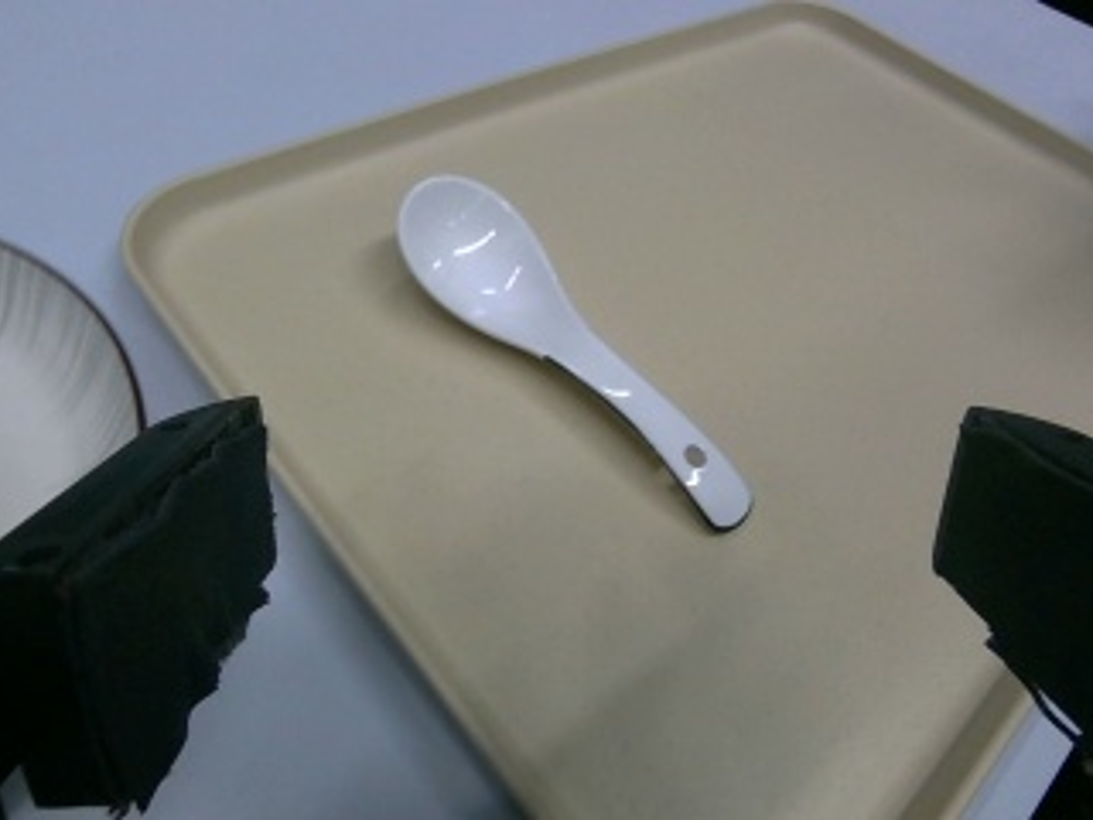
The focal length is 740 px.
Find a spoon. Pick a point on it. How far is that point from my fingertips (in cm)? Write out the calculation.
Where the fingertips would meet: at (599, 459), depth ≈ 11.4 cm
Spoon: at (565, 343), depth ≈ 21.8 cm
Ahead = object depth − fingertip depth = 21.8 − 11.4 = 10.4 cm
Right of the fingertips ≈ -0.1 cm
Down from the fingertips ≈ -2.7 cm
Distance = √(ahead² + right² + down²) = √(10.4² + (-0.1)² + (-2.7)²) = 10.7 cm
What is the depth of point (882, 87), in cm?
37.3
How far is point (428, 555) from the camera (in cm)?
18.1
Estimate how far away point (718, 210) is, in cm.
28.7
